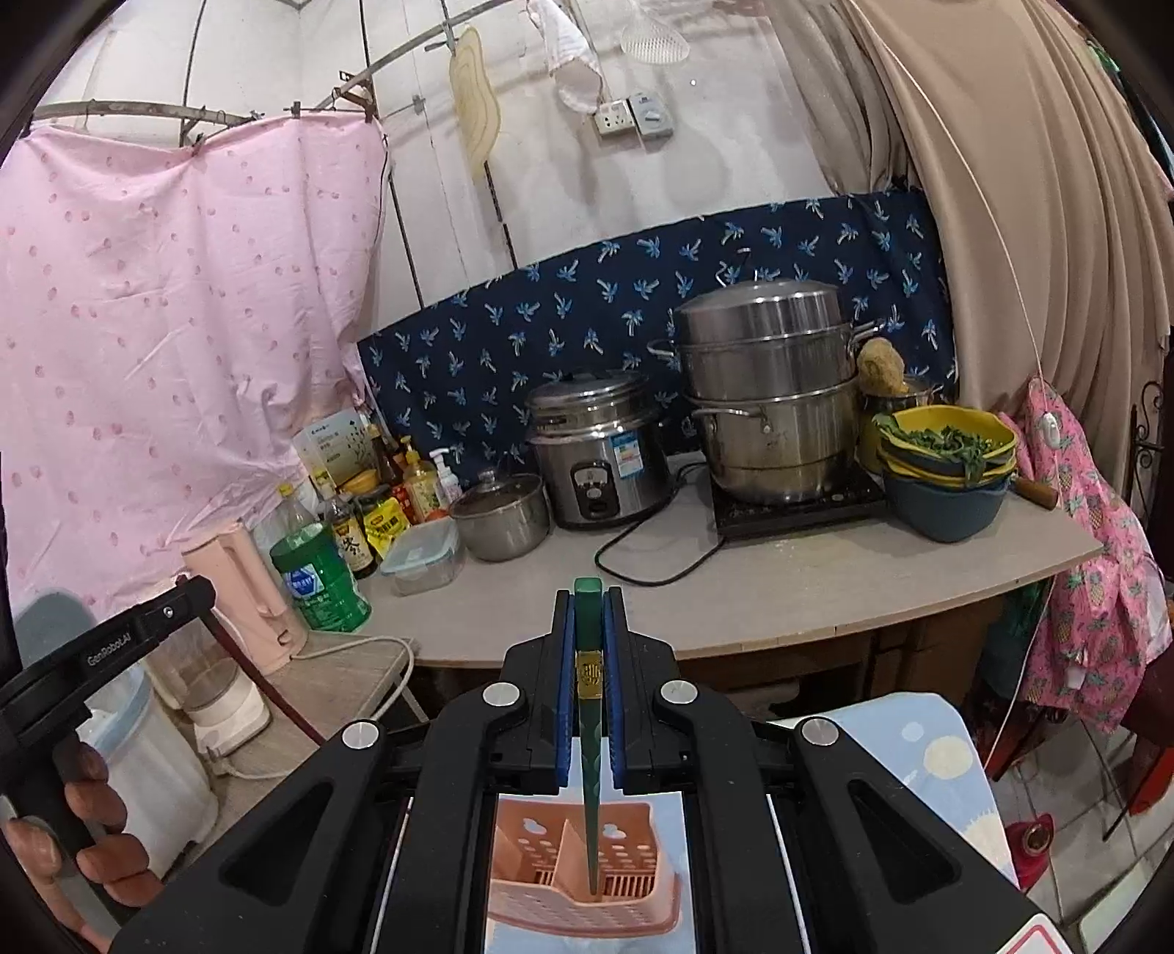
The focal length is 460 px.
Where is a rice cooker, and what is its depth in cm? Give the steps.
Location: (593, 432)
Edge pixels: (538, 464), (659, 434)
Span in pixels = √((659 - 538)² + (464 - 434)²) = 125 px
True span ≈ 22.2 cm
Depth = focal length × true span / span in pixels = 460 × 22.2 / 125 = 81.7 cm
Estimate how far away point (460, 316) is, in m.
0.989
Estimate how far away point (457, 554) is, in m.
0.831
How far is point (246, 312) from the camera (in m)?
0.723
